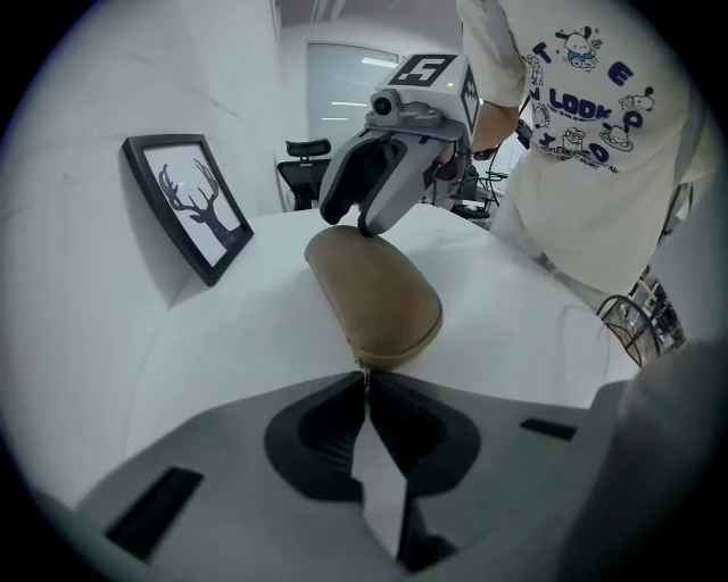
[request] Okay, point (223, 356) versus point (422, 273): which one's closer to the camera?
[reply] point (223, 356)
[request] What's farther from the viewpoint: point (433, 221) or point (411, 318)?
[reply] point (433, 221)
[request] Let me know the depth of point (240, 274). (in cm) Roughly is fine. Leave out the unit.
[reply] 19
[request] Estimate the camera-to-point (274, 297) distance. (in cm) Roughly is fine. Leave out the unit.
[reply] 17
